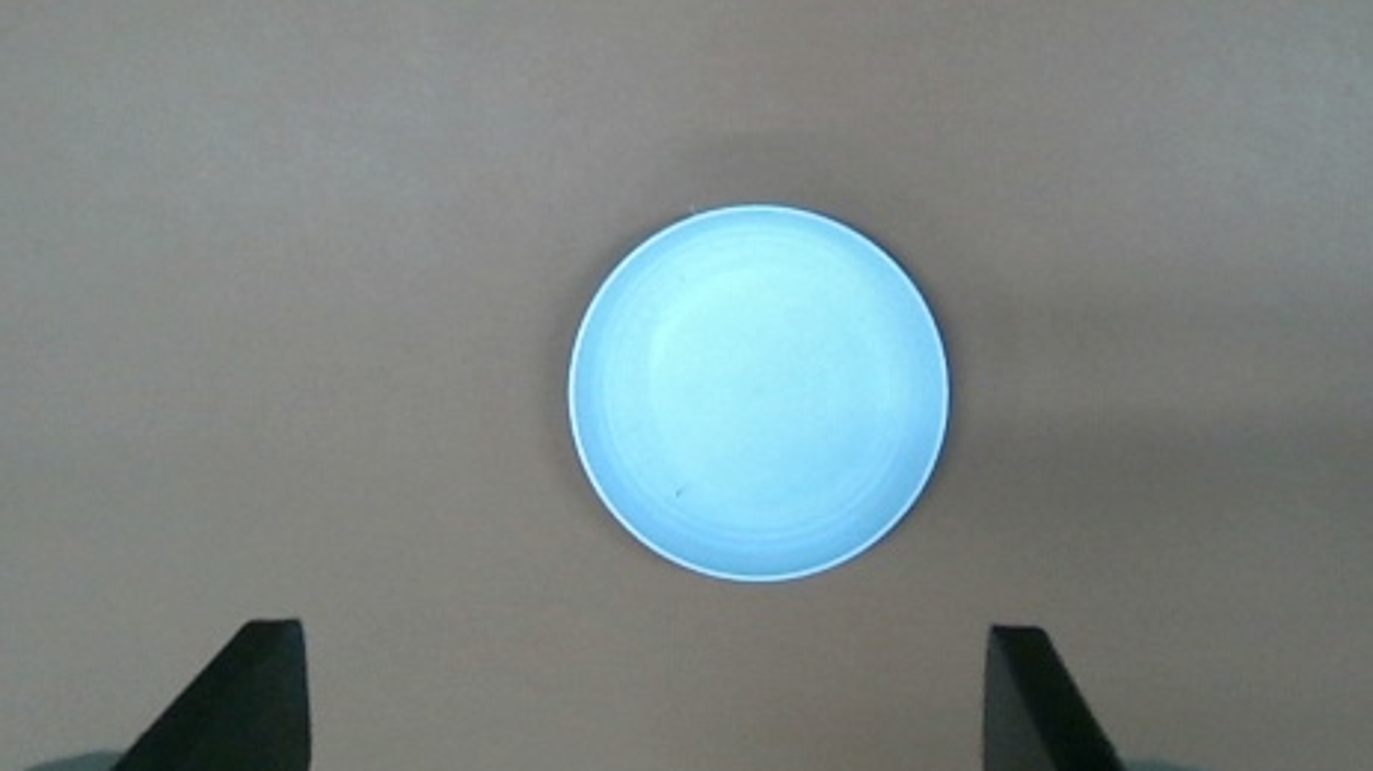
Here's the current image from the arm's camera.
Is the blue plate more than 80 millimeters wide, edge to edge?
Yes.
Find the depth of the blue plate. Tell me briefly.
Approximately 620 millimeters.
